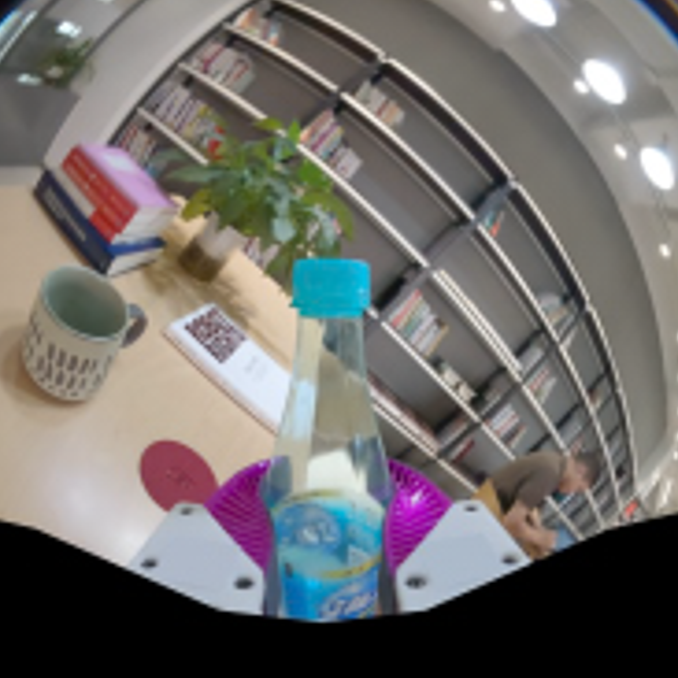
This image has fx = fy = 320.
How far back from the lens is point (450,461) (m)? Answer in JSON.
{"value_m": 2.33}
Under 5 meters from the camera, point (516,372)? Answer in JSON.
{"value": true}
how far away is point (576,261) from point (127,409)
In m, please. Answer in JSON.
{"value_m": 2.87}
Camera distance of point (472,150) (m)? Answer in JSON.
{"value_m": 1.71}
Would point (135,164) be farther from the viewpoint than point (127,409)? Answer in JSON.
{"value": true}
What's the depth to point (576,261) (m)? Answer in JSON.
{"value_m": 2.04}
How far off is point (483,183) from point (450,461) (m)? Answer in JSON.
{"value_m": 2.07}
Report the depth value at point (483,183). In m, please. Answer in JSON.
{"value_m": 1.87}
